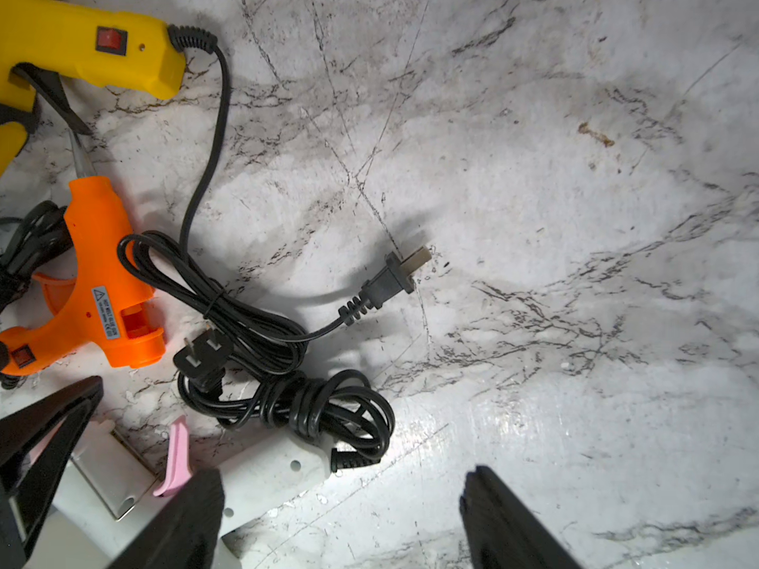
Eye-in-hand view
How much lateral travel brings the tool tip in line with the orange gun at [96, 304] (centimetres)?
Something like 13.7 centimetres left.
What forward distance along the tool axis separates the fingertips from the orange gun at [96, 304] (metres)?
Looks like 0.108 metres.
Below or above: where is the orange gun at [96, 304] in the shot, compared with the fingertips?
The orange gun at [96, 304] appears above the fingertips in the shot.
